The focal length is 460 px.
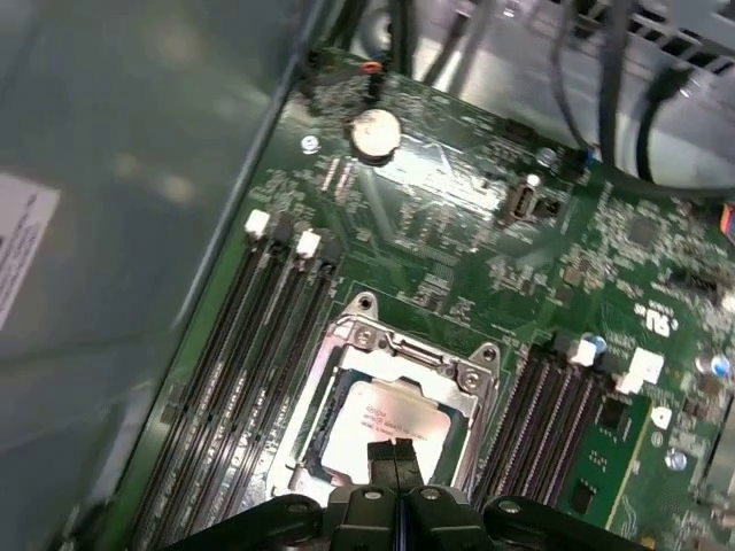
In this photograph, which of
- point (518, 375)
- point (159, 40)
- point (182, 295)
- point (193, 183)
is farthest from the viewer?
point (518, 375)

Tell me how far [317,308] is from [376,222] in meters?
0.043

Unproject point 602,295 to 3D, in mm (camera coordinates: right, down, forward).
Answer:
(102, 7, 194)

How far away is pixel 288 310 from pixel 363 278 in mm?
33

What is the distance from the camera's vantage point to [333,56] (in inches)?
7.57

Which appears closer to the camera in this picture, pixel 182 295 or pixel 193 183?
pixel 193 183

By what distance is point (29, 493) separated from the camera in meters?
0.120

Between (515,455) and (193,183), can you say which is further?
(515,455)

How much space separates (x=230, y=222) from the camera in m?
0.185

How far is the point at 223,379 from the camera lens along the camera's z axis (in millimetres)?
181

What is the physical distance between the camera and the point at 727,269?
0.198 metres

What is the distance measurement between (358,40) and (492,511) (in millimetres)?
198

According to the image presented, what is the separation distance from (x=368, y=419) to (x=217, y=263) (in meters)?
0.087

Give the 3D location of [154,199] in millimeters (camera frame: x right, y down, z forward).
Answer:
(-56, -21, 120)

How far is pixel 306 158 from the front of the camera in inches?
7.46

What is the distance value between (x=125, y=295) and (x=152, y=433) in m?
0.080

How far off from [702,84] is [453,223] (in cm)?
14.2

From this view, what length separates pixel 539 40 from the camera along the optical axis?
0.212 meters

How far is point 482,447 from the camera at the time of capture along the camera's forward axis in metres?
0.186

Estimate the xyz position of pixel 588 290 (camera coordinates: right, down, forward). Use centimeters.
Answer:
(9.6, 0.5, 19.4)

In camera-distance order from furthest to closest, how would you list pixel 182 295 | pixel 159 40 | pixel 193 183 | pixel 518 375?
pixel 518 375 → pixel 182 295 → pixel 193 183 → pixel 159 40

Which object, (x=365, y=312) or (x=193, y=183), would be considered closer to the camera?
(x=193, y=183)

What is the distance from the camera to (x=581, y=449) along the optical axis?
0.183 m
